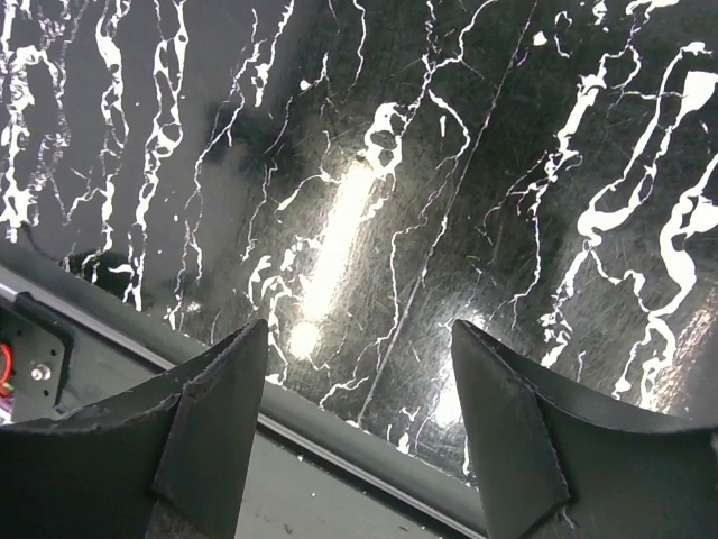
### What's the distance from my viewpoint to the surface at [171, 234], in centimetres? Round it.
32

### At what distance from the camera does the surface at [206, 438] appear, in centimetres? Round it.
9

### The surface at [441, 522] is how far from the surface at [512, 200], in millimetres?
214

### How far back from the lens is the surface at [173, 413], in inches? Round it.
3

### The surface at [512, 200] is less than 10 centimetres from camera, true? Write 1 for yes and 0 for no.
0

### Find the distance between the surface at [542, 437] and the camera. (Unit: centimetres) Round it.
8

